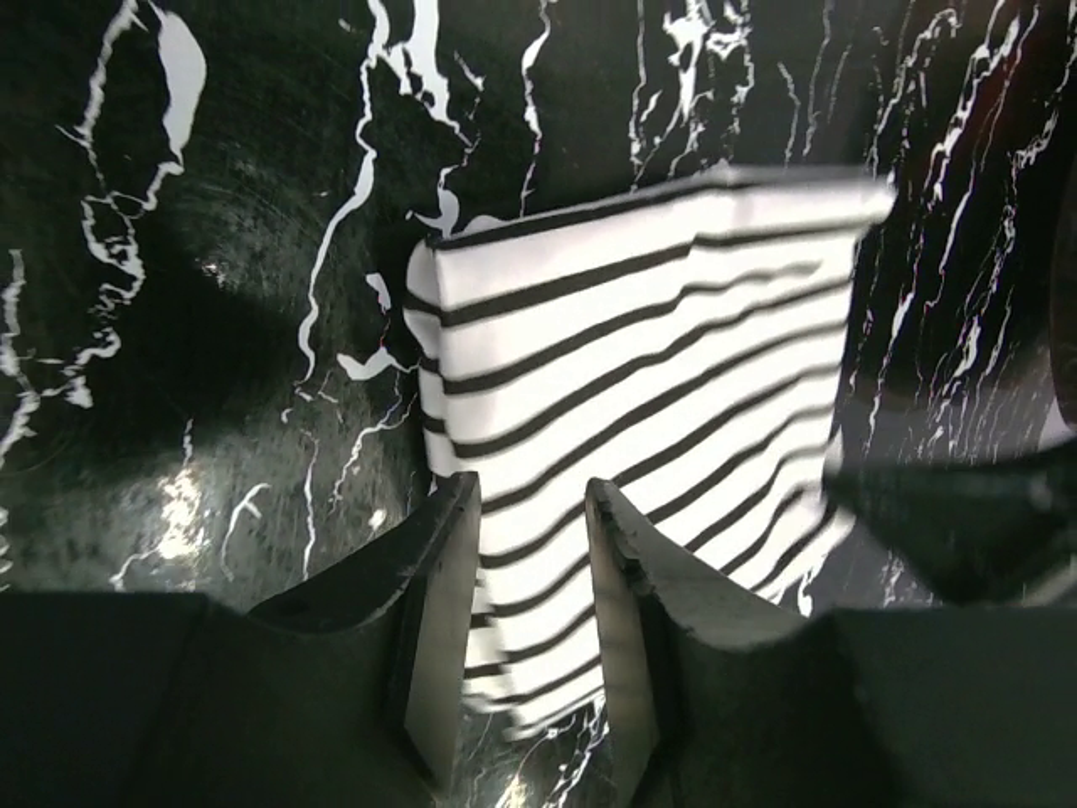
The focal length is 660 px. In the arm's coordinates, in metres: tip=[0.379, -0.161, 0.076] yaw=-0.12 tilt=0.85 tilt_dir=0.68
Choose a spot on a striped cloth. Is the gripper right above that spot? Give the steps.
Striped cloth: pixel (641, 340)
Where the gripper would land: (407, 425)
Gap right in the picture ≈ 0.084 m
Gap up in the picture ≈ 0.018 m
Picture right, in the arm's axes = (cos(yaw), sin(yaw)) = (cos(-0.12), sin(-0.12)) = (0.993, -0.120)
Picture up, in the arm's axes = (-sin(yaw), cos(yaw)) = (0.120, 0.993)
Move = gap right × picture right + gap up × picture up = 0.084 × (0.993, -0.120) + 0.018 × (0.120, 0.993) = (0.086, 0.008) m
Target = tip + move = (0.379, -0.161) + (0.086, 0.008) = (0.465, -0.153) m
Distance to move = √(0.086² + 0.008²) = 0.086 m
Lined up (within 0.02 m)? 0.086 ≥ 0.02, so no
